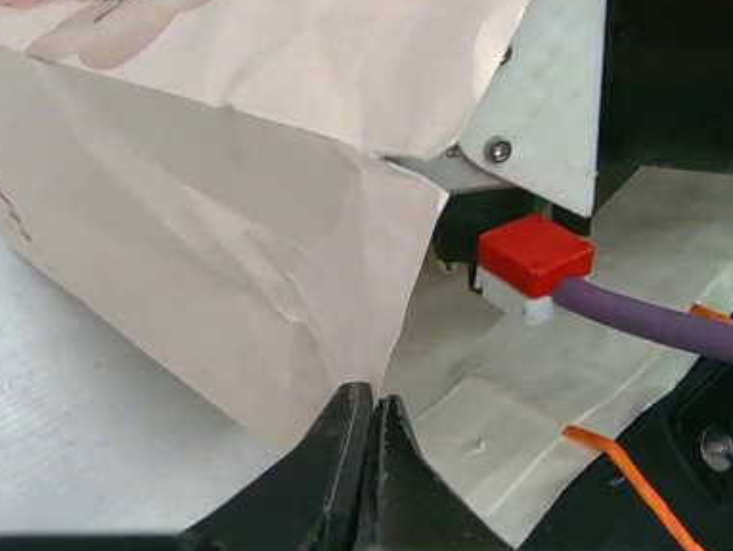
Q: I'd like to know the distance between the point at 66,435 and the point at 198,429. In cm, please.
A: 5.8 cm
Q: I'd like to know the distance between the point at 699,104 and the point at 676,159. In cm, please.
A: 2.0 cm
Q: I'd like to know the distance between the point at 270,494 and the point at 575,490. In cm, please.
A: 38.0 cm
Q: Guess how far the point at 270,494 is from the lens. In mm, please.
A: 90 mm
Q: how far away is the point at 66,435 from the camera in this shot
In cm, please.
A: 33.4 cm
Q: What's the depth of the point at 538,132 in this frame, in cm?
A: 16.2 cm
